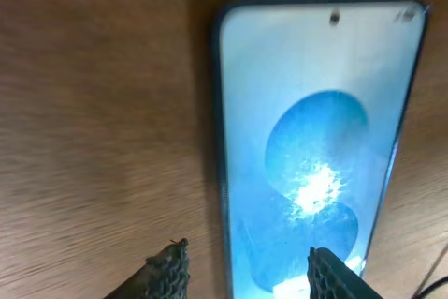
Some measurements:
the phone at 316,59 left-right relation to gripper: right
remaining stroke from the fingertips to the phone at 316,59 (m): 0.03
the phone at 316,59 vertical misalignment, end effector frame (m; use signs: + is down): -0.06
